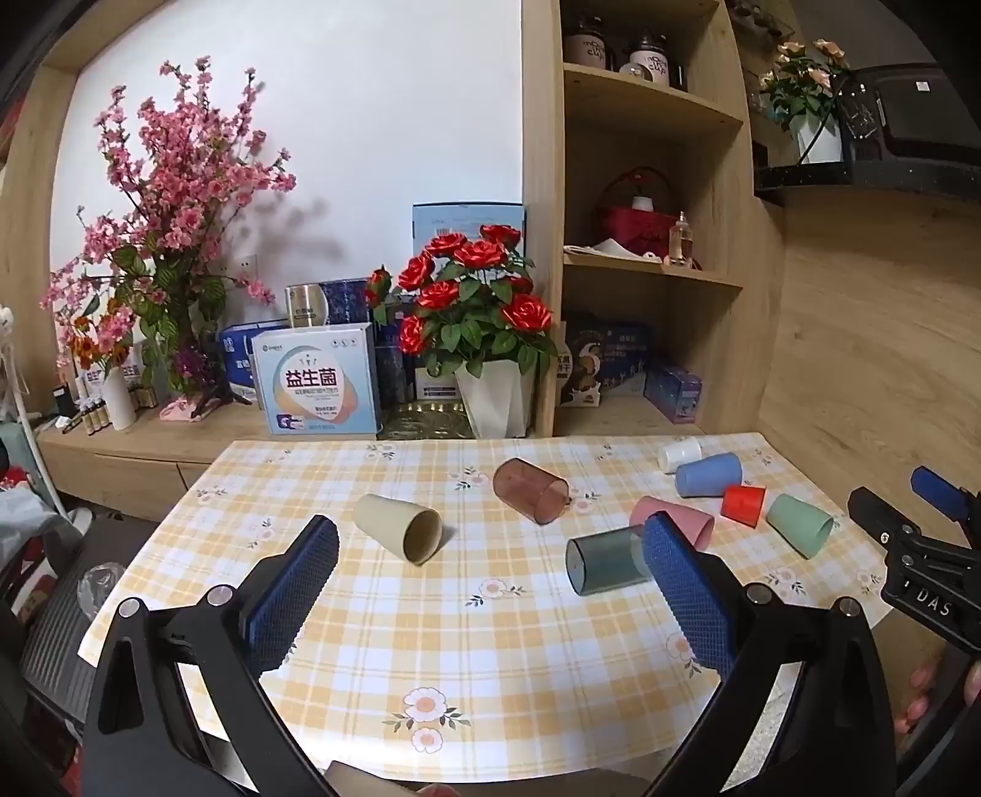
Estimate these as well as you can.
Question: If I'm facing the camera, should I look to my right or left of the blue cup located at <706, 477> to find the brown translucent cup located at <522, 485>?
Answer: Right.

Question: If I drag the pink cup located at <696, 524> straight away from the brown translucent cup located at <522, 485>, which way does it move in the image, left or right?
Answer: Right.

